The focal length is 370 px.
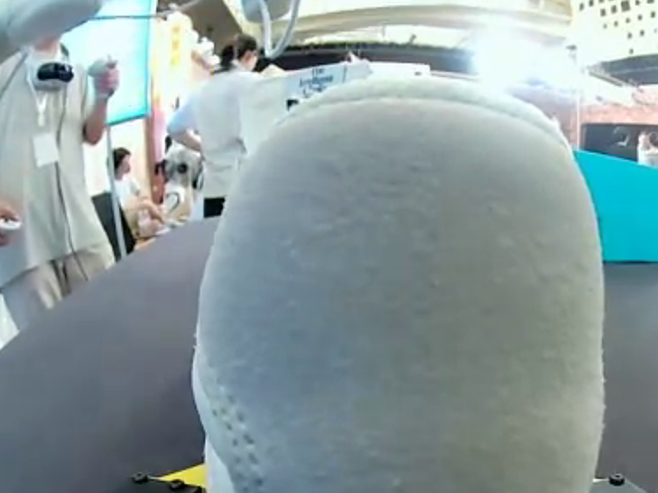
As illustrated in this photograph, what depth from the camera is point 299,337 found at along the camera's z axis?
0.159 feet

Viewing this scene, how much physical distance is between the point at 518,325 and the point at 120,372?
0.833ft

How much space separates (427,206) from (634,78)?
22.869 ft

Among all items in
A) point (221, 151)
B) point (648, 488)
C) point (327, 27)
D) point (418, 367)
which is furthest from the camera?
point (327, 27)

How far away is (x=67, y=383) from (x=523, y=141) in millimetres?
290

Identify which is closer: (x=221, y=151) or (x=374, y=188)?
(x=374, y=188)

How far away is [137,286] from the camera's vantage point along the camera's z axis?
0.410m

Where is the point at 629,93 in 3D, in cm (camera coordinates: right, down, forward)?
(459.6, -286.4, 418.2)

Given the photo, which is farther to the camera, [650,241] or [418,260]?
[650,241]

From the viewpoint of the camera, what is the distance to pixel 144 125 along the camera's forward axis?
3.949m

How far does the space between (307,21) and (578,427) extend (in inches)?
246.14

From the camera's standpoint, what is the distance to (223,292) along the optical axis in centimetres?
5.6

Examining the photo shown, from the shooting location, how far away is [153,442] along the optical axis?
149 mm

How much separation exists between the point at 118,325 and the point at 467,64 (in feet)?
19.498

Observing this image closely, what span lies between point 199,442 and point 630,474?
19.7 centimetres

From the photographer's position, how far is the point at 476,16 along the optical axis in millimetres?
4602

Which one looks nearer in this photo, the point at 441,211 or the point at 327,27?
the point at 441,211

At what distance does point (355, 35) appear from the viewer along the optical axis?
17.403 feet

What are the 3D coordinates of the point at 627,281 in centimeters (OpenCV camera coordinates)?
(32.6, 2.1, 31.1)

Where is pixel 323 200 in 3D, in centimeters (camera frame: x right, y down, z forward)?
(-0.1, -0.6, 5.2)

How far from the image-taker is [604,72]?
169.77 inches

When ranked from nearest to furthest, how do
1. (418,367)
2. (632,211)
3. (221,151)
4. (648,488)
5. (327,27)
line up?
1. (418,367)
2. (648,488)
3. (632,211)
4. (221,151)
5. (327,27)

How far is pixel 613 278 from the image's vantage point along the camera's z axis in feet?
1.060
